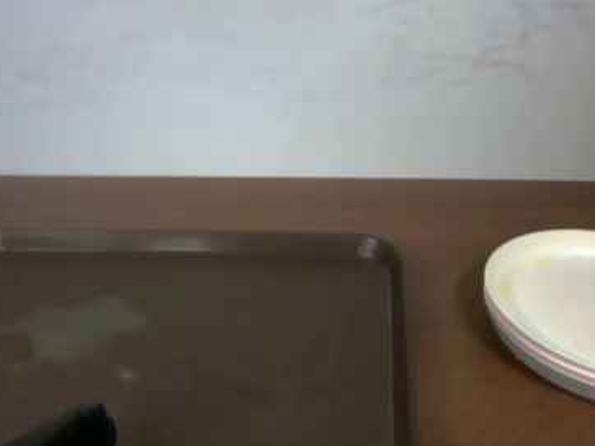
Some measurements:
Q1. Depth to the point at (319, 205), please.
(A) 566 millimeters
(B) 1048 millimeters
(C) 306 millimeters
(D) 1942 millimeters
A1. (A)

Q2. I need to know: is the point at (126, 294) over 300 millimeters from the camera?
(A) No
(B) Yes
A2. (B)

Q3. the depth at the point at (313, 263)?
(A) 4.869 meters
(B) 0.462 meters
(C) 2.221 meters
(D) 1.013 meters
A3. (B)

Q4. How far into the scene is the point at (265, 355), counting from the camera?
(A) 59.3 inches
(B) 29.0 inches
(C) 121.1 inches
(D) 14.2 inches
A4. (D)

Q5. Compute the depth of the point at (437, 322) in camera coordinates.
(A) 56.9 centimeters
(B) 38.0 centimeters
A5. (B)

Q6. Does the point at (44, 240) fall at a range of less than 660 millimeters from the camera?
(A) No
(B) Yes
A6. (B)

